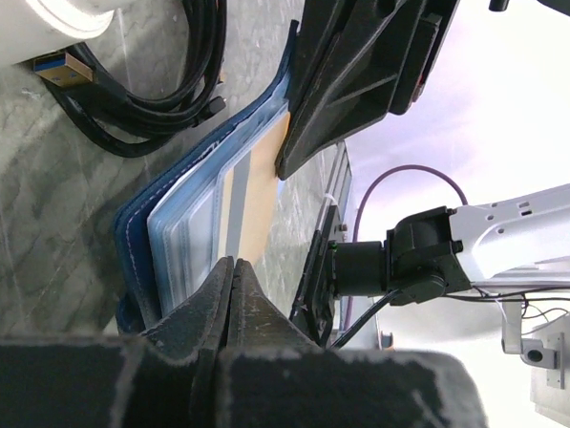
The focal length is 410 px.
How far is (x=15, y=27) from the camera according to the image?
0.085 meters

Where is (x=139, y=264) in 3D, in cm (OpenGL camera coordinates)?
(-4.4, -1.5, -12.1)

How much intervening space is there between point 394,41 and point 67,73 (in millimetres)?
147

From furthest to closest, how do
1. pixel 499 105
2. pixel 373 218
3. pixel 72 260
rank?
1. pixel 373 218
2. pixel 499 105
3. pixel 72 260

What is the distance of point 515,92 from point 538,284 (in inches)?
13.61

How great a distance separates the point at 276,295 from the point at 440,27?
22.3 centimetres

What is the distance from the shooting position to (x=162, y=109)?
0.185 metres

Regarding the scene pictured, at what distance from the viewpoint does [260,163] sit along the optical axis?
16.6 centimetres

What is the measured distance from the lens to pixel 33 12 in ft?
0.266

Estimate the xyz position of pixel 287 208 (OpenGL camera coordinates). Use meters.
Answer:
(0.002, 0.005, -0.388)

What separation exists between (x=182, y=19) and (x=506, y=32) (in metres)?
0.512

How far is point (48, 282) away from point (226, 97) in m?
0.184

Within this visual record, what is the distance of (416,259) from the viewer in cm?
42.1

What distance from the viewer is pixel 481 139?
2.166 ft

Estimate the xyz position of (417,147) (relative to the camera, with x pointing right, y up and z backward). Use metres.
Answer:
(0.216, 0.109, -0.693)

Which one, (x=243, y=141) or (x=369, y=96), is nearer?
(x=243, y=141)

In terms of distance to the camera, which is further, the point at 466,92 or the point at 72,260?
the point at 466,92

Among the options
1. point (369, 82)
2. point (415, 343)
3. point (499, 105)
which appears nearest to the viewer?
point (369, 82)

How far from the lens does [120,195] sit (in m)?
0.169

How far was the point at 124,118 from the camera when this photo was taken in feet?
0.536

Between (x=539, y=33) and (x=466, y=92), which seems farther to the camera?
(x=466, y=92)

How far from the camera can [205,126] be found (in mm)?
247

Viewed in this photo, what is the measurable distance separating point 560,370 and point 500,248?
541 mm
